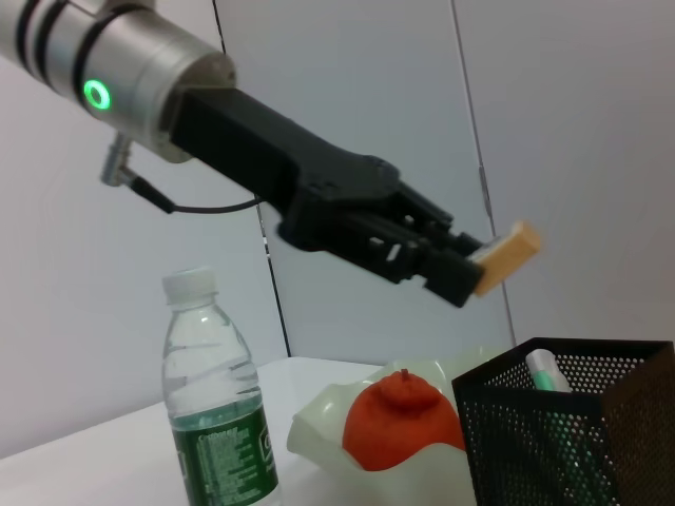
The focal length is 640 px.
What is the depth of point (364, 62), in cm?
69.8
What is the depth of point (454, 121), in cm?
62.3
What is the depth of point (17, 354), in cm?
73.9
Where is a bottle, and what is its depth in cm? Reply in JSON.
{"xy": [209, 374], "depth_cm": 39.6}
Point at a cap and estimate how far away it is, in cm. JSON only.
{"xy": [191, 285], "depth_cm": 39.9}
